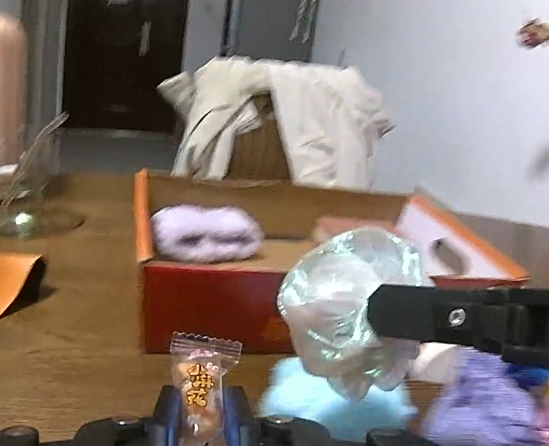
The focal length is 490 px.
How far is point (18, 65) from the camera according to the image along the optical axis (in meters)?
0.515

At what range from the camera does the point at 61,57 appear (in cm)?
430.7

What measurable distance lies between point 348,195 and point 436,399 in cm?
29.4

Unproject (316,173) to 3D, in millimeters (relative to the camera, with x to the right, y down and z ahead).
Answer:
(109, -130, 1269)

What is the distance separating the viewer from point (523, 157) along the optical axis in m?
1.217

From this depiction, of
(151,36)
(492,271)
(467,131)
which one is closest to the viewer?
(492,271)

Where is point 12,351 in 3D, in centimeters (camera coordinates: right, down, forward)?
(-18.0, 8.7, 29.5)

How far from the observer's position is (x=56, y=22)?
4013 millimetres

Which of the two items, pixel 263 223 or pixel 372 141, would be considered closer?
pixel 263 223

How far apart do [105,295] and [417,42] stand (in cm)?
178.3

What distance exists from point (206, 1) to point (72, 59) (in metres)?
1.434

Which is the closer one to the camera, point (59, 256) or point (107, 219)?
point (59, 256)

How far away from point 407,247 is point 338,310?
36mm

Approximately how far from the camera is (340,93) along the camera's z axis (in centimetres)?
126.9

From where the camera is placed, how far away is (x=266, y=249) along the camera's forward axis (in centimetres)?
53.8

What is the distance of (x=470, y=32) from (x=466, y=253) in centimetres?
126.7

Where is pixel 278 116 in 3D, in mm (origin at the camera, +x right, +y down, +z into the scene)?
(13, -278, 1257)

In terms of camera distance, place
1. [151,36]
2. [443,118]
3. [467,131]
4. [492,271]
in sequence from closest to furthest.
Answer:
1. [492,271]
2. [467,131]
3. [443,118]
4. [151,36]

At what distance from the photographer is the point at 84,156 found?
375.0cm

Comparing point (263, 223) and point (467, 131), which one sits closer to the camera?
point (263, 223)

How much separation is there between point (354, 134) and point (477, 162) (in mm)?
457

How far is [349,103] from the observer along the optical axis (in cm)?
126.6

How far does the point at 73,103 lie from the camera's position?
450.4cm
